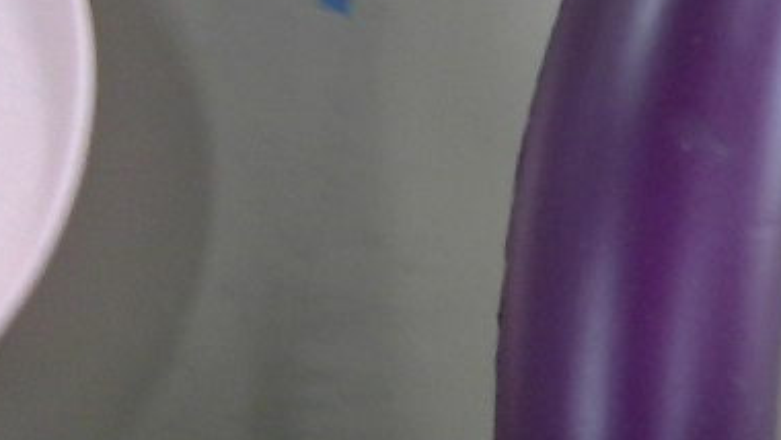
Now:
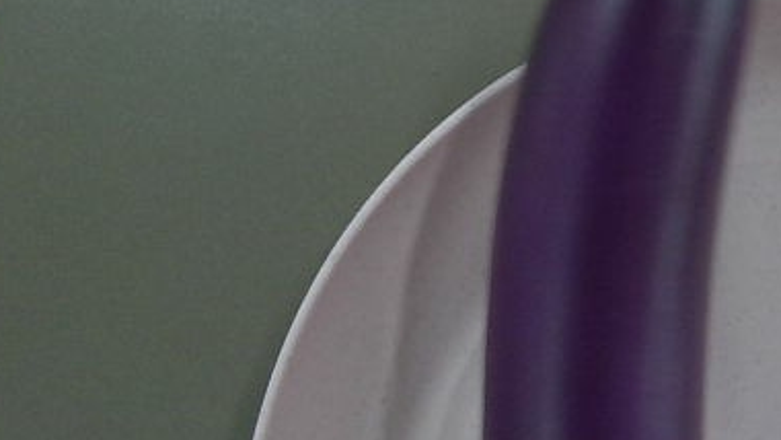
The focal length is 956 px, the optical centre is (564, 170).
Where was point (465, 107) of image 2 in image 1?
out of view
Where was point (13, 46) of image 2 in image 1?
out of view
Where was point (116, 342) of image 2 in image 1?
out of view
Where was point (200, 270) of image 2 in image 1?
out of view
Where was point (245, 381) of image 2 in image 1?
out of view
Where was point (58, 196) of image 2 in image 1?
out of view
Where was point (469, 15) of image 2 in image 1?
out of view
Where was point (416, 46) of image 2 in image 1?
out of view
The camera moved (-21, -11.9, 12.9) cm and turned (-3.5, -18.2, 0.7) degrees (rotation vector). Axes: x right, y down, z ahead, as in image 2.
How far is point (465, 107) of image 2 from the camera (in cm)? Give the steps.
In image 1: out of view, so can't triangulate
Depth by eye ~ 20.0 cm
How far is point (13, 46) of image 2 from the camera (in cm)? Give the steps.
In image 1: out of view, so can't triangulate
Depth by eye ~ 26.0 cm
